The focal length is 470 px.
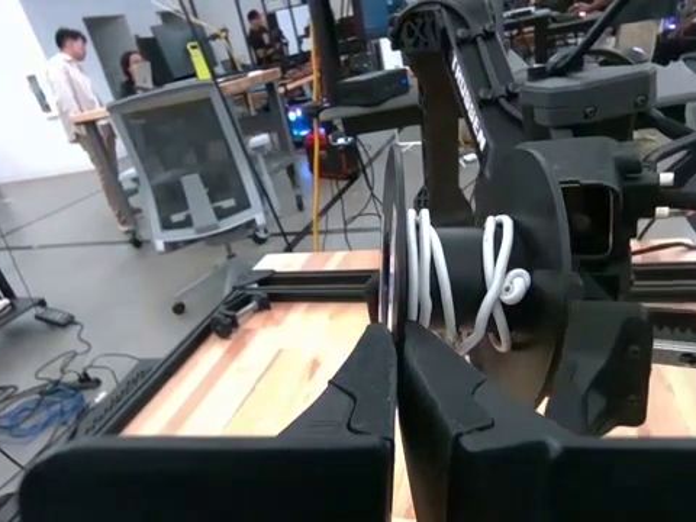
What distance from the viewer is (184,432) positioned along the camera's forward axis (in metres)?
0.569

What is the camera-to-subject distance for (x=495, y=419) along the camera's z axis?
0.061 metres

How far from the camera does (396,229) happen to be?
11.3cm

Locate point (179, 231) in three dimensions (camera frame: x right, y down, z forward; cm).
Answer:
(-75.1, -13.2, 209.6)

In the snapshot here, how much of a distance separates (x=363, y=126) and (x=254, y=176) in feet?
3.881

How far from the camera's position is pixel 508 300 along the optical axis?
132 mm

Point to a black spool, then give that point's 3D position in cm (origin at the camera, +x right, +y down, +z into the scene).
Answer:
(463, 267), at (3.3, 0.2, 13.4)

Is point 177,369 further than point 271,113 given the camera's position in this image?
No

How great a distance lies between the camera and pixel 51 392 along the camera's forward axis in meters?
2.025

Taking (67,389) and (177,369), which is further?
(67,389)

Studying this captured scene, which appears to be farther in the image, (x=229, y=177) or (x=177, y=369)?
(x=229, y=177)

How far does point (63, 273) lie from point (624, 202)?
12.283ft

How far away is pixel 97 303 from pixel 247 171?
1.357m

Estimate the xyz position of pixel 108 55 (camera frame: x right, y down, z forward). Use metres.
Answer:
(-2.526, -2.162, 4.944)

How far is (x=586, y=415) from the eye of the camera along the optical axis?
0.169 meters

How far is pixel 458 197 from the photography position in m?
0.604

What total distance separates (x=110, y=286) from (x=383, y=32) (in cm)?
259.0

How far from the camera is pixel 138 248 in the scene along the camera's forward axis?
342.9 centimetres
